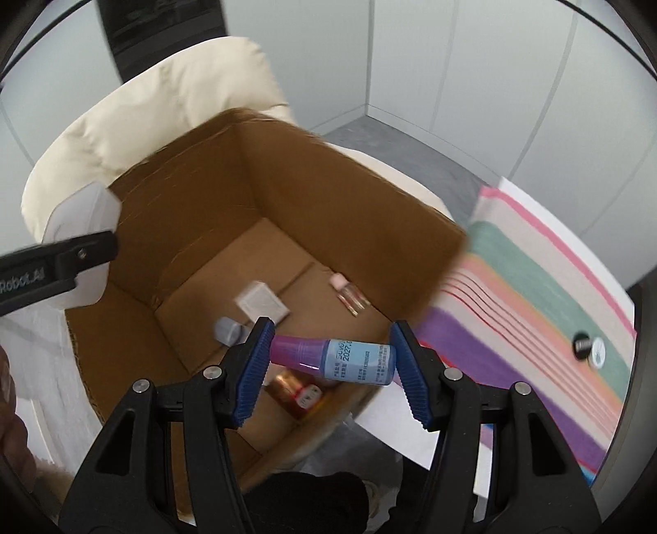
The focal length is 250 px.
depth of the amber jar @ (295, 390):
25.3 centimetres.
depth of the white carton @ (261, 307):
30.1 centimetres.
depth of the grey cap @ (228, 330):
31.6 centimetres.
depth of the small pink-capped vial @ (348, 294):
35.7 centimetres.
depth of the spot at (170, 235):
31.0 centimetres.
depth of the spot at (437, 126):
107.0 centimetres.
